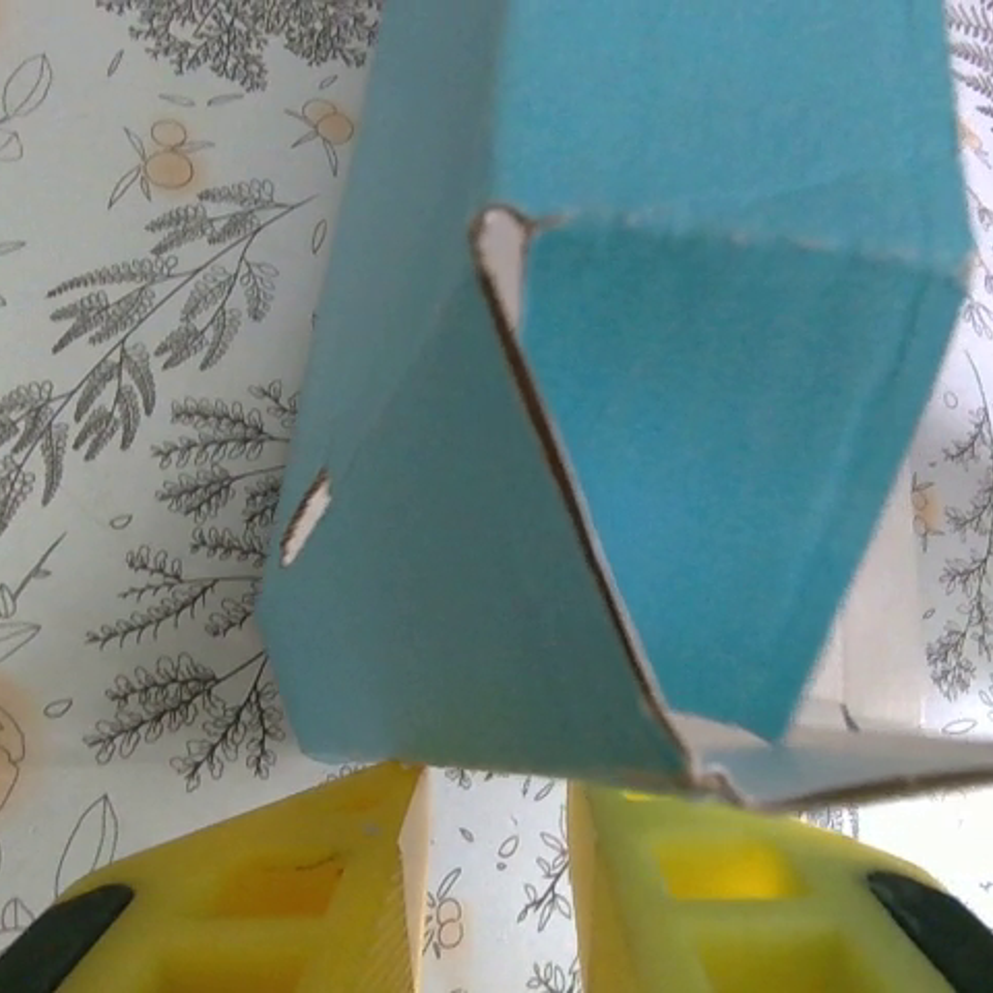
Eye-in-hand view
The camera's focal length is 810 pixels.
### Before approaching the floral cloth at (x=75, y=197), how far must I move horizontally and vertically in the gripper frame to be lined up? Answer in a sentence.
Aligning the claw with the floral cloth at (x=75, y=197) in the gripper frame takes 0.097 metres left and 0.054 metres up.

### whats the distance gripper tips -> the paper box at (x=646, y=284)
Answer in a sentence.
The paper box sits 0.065 metres from the gripper's fingertips.

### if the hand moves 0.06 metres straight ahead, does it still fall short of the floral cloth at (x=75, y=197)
Yes

